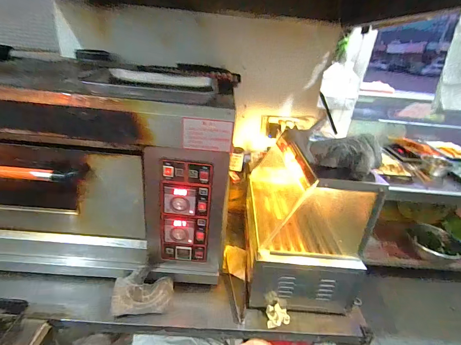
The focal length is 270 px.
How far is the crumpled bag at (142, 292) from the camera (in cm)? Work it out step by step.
Edges: (112, 291), (174, 291)
Actual size ~ 19.2 cm
Size in the image = 174 - 112 = 62 px
Depth = focal length * actual size / size in the image = 270 * 19.2 / 62 = 83.6 cm
